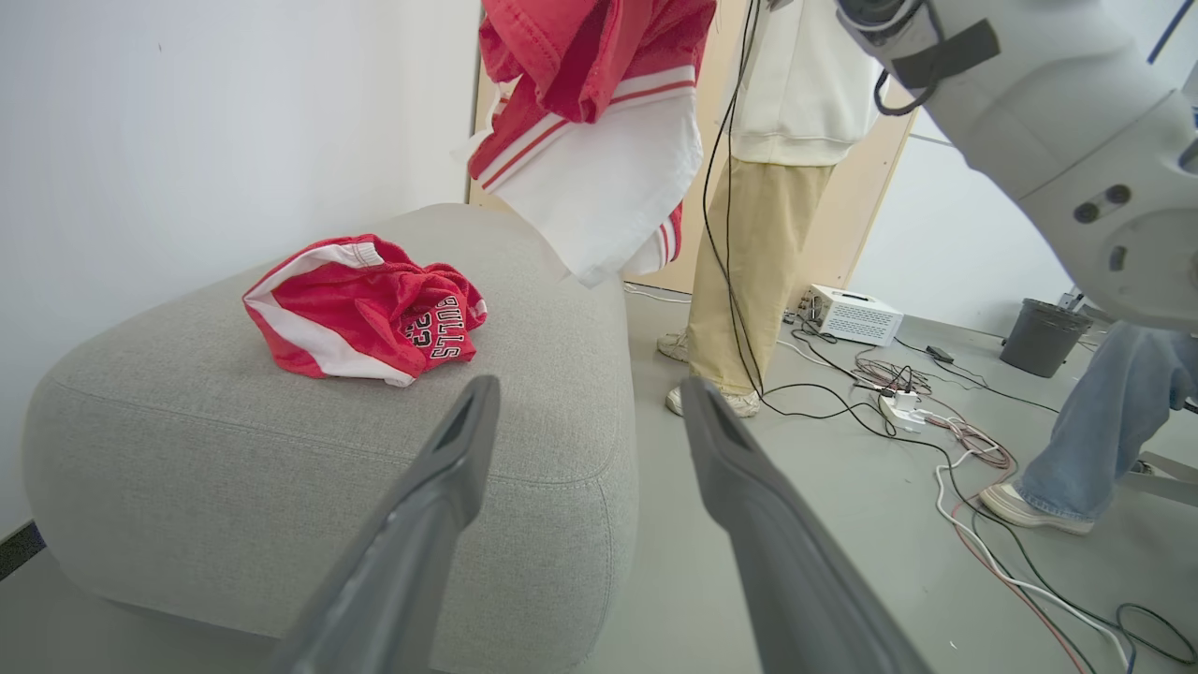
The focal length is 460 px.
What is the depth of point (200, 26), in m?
0.633
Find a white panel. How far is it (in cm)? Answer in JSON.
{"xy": [599, 140], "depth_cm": 29.6}
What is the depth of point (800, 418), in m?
1.302
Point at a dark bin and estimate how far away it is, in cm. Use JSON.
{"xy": [1044, 337], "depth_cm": 211.0}
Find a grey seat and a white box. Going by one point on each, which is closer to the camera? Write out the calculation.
Grey seat: pixel (280, 440), depth: about 37.2 cm
White box: pixel (853, 313), depth: about 200.7 cm
Comparison: 37.2 < 200.7
Answer: grey seat
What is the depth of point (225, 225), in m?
0.762
